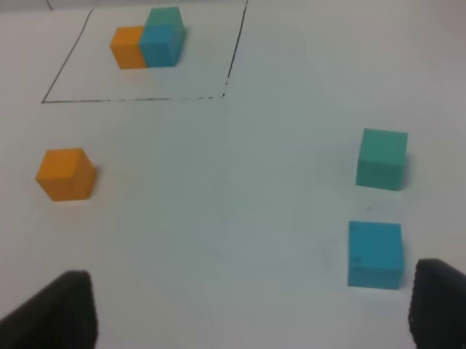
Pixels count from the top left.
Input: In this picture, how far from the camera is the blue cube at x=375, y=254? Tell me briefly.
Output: The camera is 0.335m from the blue cube at x=375, y=254.
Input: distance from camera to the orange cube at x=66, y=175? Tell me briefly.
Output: 0.427m.
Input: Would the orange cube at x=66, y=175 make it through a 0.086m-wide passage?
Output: yes
